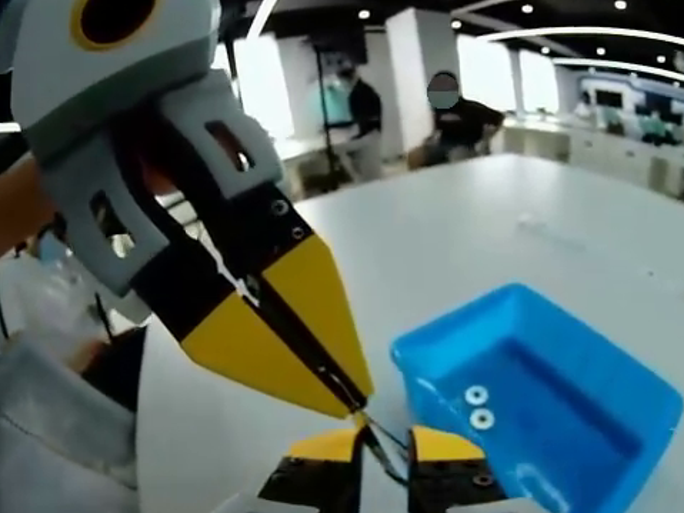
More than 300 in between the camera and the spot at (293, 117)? no
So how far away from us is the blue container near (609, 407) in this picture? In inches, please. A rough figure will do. 5
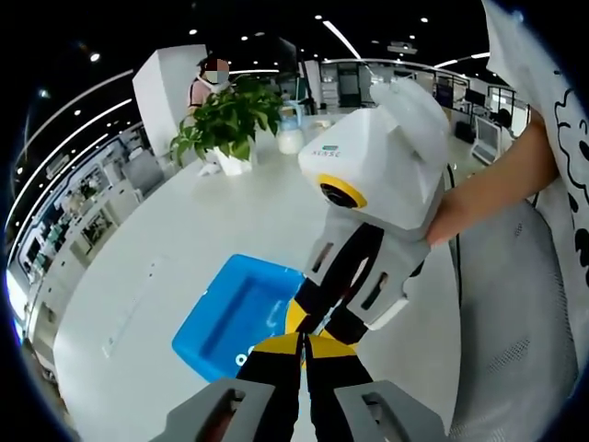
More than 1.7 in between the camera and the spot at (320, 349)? yes
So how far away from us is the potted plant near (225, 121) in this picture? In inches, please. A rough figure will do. 17
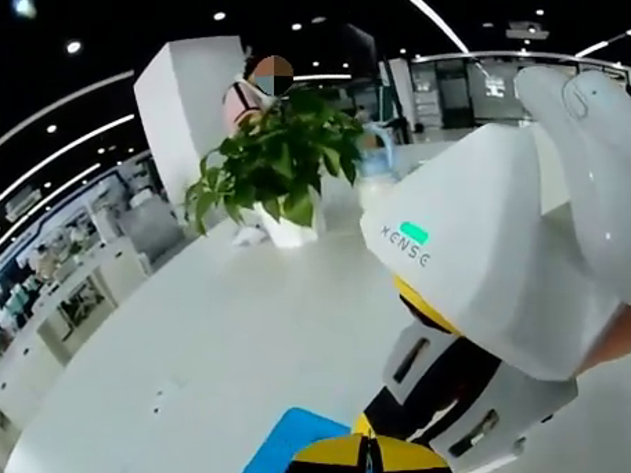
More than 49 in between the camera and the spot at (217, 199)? no
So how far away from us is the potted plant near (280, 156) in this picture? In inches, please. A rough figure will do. 20
